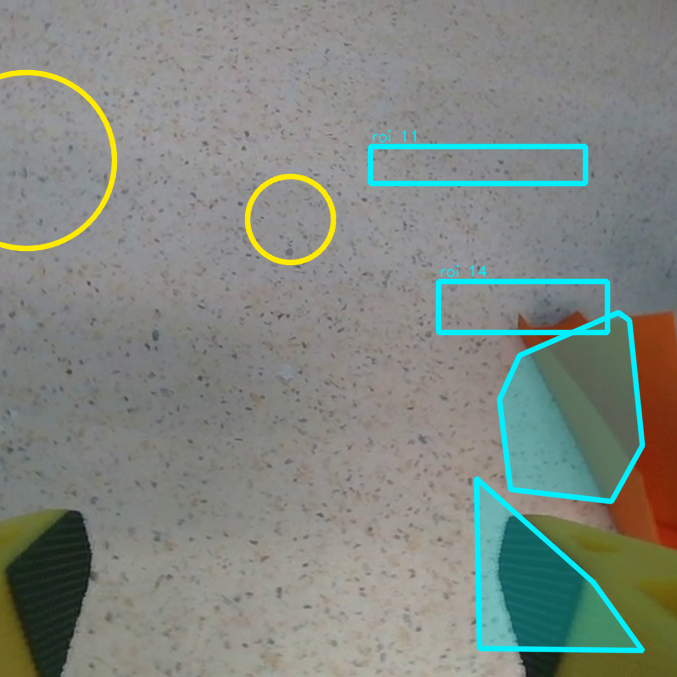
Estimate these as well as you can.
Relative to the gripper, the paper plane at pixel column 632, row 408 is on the right.
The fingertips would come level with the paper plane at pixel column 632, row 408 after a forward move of 14.9 centimetres.
